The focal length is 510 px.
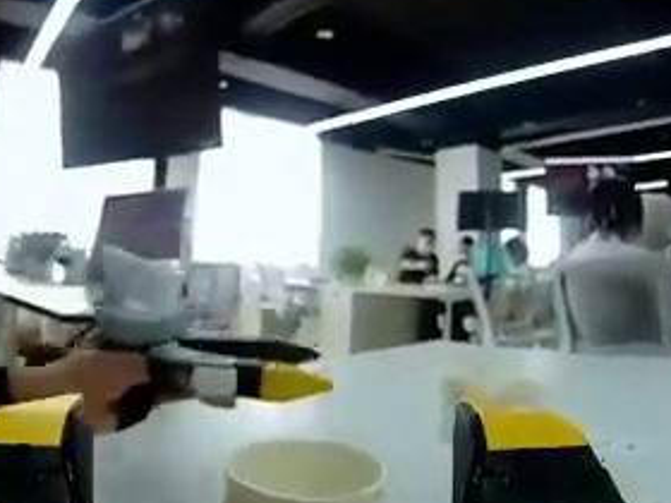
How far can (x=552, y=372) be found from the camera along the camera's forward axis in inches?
37.53

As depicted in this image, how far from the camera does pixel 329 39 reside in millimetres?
4464

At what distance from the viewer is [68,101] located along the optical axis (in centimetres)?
117.5

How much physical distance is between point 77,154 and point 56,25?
297.0cm

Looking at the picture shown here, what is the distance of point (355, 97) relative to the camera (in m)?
5.626

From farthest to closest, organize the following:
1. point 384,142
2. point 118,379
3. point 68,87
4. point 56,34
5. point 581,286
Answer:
point 384,142, point 56,34, point 581,286, point 68,87, point 118,379

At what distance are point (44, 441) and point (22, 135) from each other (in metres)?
5.299

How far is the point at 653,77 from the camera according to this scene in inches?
176.20

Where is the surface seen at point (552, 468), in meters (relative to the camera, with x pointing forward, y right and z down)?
(0.075, 0.037, 0.037)

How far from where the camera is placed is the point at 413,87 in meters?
5.414

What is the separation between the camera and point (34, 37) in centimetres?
384.3

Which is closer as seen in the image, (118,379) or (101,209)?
(118,379)

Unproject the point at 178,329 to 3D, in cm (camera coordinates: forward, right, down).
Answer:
(38.4, -12.1, 6.4)

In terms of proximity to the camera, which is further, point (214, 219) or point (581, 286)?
point (214, 219)

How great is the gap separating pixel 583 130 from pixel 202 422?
6479 mm

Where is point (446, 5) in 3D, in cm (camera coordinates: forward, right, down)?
(373.4, 96.8, -195.9)

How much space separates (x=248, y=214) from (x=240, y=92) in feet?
4.794

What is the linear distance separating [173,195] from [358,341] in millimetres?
3755

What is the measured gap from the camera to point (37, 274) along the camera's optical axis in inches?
103.86

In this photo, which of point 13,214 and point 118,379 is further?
point 13,214

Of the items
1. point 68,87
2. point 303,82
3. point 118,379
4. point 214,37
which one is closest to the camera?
point 118,379

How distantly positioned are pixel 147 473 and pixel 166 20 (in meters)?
0.901

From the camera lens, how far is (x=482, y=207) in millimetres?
4749
